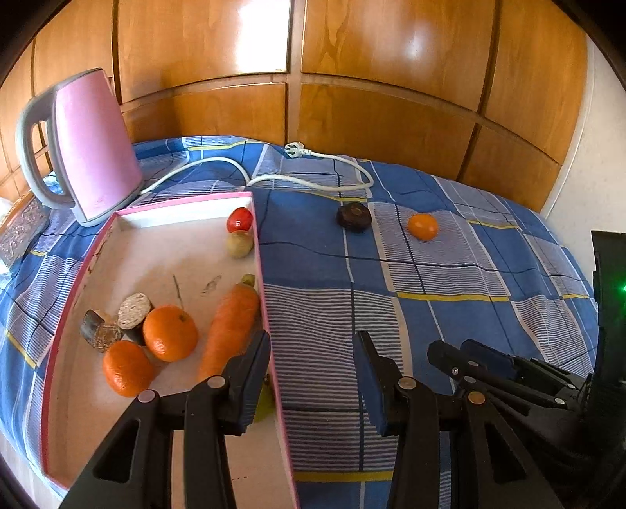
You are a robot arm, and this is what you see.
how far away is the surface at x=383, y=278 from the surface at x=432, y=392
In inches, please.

6.5 inches.

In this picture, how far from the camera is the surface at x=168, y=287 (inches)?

7.5 inches.

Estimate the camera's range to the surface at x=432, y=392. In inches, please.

2.6 inches.

